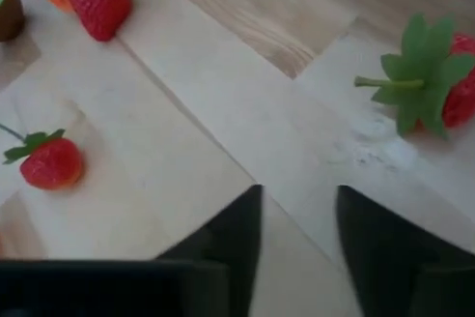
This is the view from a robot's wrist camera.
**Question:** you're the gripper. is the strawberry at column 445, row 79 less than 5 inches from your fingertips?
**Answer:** Yes

